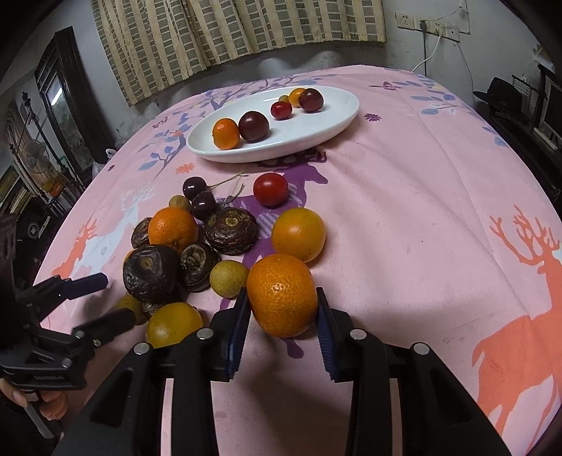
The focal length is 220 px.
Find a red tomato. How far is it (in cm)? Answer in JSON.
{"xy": [270, 189], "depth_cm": 18.1}
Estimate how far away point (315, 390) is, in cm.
9.9
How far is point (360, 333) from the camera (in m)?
0.08
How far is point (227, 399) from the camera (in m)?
0.10
